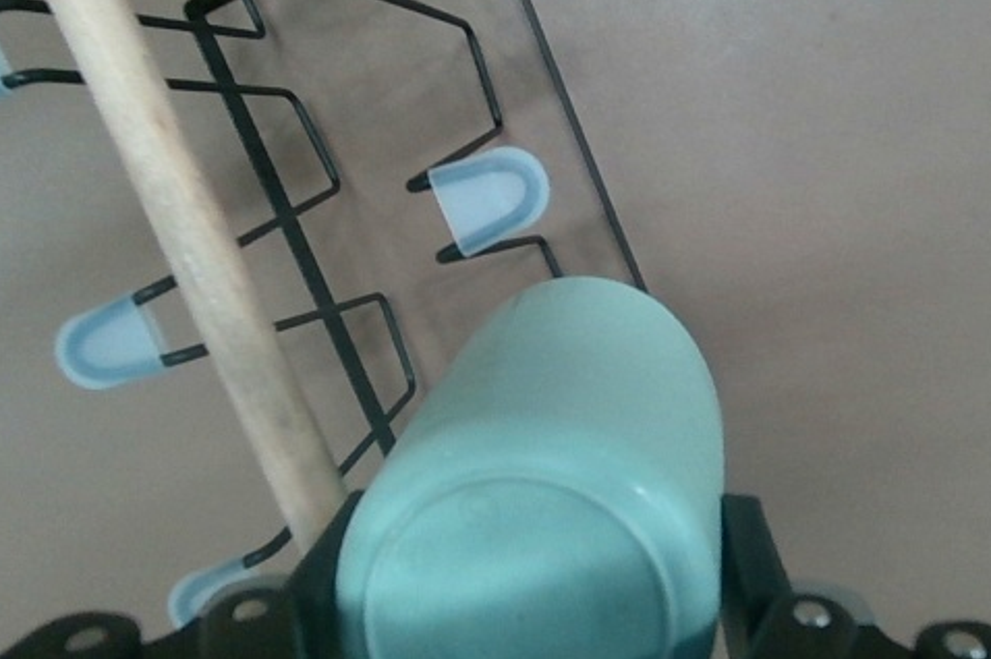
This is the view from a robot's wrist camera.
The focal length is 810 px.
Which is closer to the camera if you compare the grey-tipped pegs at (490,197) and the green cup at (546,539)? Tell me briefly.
That's the green cup.
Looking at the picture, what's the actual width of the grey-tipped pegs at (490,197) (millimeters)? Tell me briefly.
It measures about 25mm.
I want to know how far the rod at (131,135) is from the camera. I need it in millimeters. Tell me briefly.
Depth: 147mm.
